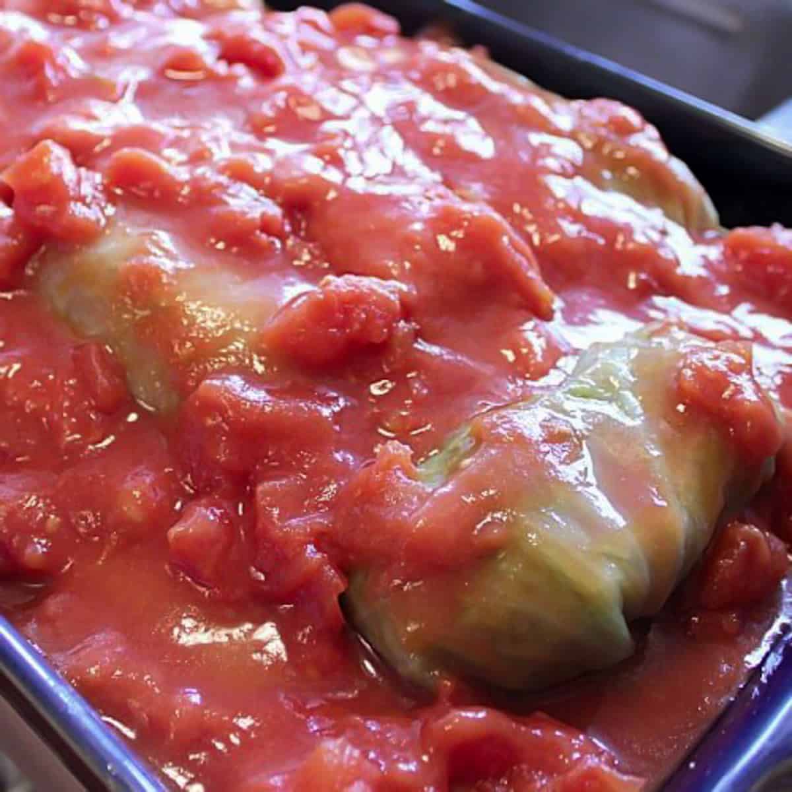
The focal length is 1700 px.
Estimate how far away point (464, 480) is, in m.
0.347
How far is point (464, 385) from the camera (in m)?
0.382
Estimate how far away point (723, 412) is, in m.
0.370
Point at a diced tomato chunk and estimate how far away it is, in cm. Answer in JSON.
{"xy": [248, 428], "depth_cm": 36.6}
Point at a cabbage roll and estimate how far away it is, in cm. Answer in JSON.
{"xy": [563, 522], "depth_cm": 34.7}
